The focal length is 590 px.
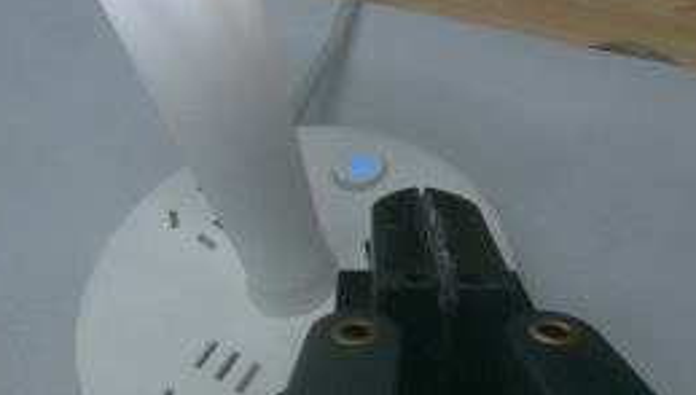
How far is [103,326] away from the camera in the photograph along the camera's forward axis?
14.8cm

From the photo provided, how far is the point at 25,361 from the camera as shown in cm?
17.8

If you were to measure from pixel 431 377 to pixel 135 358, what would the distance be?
3.52 inches

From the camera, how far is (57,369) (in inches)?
6.88

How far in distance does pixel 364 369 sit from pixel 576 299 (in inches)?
4.89

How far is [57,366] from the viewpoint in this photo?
176 millimetres

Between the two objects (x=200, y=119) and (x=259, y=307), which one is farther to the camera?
(x=259, y=307)

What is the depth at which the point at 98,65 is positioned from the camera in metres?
0.273

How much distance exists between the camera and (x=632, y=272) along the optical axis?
17.3 cm

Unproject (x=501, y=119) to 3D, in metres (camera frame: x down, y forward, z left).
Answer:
(-0.029, 0.220, -0.058)

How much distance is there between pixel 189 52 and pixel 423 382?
0.188 ft

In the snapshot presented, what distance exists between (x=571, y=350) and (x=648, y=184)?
14.8 centimetres

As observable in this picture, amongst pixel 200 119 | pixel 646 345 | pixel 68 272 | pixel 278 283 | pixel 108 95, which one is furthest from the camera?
pixel 108 95

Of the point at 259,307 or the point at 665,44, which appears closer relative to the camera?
the point at 259,307

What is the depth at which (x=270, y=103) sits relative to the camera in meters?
0.100

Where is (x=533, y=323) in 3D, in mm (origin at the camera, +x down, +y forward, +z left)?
(16, 73, -23)

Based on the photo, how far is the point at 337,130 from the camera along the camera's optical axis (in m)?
0.184

